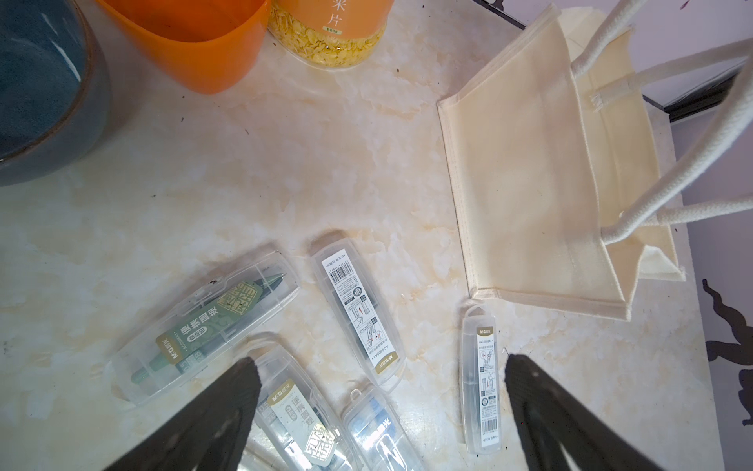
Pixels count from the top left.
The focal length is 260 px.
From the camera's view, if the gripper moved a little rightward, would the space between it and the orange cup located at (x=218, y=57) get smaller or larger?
Larger.
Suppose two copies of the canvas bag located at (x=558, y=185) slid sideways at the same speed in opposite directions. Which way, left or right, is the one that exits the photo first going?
Right.
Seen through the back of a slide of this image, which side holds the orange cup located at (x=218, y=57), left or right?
Right.
